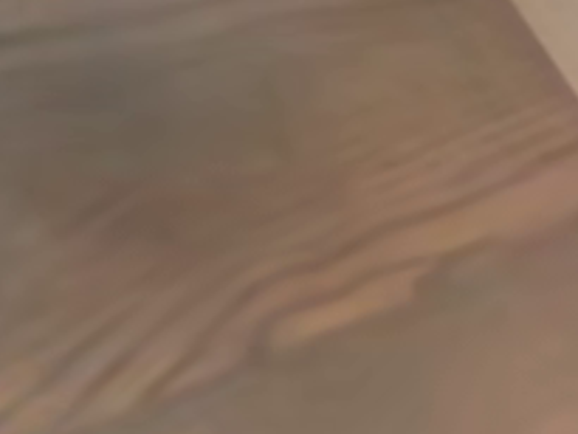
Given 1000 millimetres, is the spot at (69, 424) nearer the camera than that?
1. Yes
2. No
1
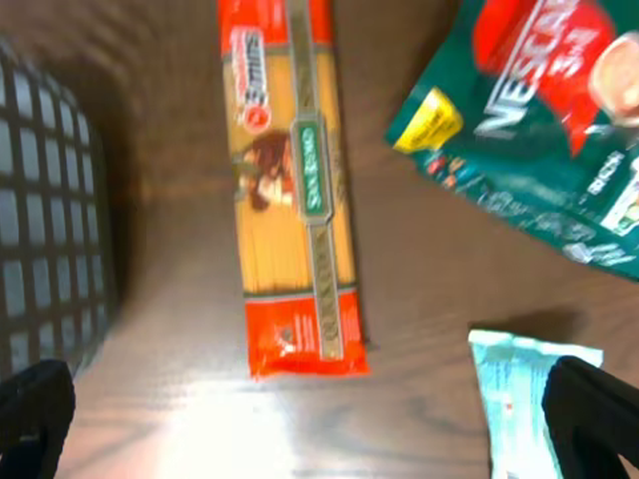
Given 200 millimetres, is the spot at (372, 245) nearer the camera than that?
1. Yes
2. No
2
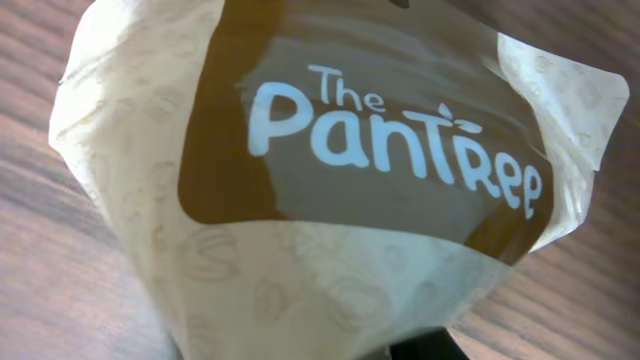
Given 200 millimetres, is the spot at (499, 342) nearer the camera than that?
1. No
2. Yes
2
